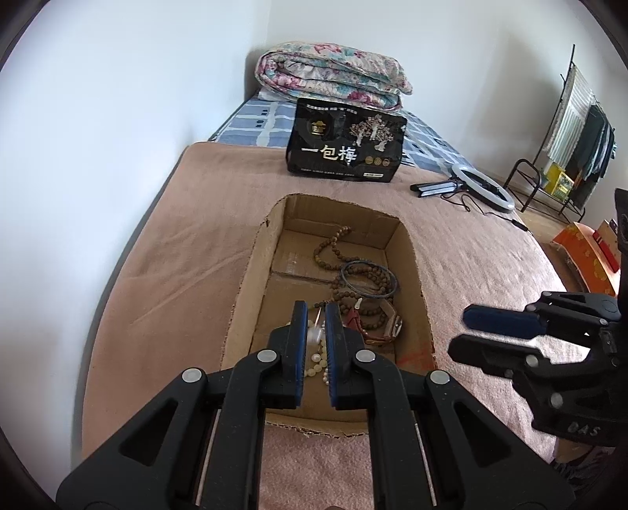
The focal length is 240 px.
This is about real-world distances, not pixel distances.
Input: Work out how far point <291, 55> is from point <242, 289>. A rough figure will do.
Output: Approximately 103 centimeters
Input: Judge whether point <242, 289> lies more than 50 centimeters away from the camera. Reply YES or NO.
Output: NO
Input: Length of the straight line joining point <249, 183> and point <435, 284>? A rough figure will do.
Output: Approximately 36 centimeters
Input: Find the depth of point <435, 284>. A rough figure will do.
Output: Approximately 32 centimeters
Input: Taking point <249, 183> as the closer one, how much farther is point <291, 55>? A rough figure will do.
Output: Approximately 36 centimeters
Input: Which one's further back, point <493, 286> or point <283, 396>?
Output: Point <493, 286>
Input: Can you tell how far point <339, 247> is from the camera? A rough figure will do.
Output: Approximately 33 centimeters
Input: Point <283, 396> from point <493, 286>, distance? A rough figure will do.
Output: Approximately 43 centimeters
